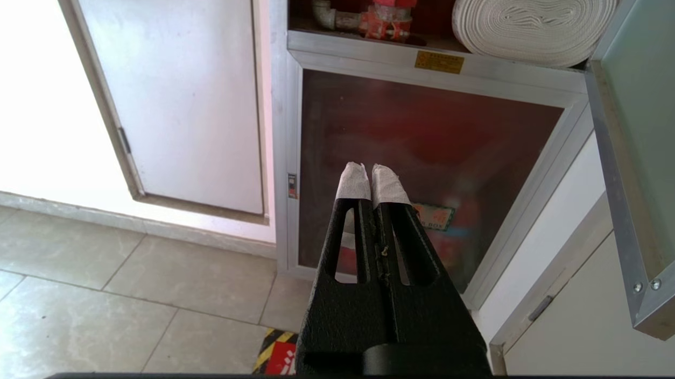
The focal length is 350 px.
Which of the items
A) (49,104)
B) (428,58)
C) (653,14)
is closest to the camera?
(653,14)

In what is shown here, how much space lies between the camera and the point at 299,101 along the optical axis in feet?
2.641

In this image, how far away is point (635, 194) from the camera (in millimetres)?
312

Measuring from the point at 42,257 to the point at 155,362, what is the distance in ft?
2.273

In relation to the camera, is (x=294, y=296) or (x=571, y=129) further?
(x=294, y=296)

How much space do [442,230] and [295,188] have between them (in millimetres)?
429

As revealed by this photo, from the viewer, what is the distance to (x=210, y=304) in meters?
1.288

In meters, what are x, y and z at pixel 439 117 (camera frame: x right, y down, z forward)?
(0.226, -0.160, 0.772)

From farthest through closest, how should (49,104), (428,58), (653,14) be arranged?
1. (49,104)
2. (428,58)
3. (653,14)

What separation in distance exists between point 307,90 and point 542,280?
711 millimetres

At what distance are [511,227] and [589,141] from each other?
289mm

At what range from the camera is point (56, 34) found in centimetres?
100.9

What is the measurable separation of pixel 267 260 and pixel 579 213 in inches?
43.76

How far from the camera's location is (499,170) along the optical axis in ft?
2.714

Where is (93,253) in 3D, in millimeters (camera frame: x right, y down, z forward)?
(-982, 258, 1403)

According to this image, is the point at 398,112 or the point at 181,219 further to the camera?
the point at 181,219

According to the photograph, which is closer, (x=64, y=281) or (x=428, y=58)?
(x=428, y=58)

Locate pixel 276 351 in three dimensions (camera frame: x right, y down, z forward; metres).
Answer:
(-0.206, 0.545, 1.173)

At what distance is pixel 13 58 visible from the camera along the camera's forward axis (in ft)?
3.548

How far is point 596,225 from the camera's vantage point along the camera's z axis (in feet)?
2.271

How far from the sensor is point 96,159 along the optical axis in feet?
4.267

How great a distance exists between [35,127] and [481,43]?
58.22 inches

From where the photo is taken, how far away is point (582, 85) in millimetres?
672
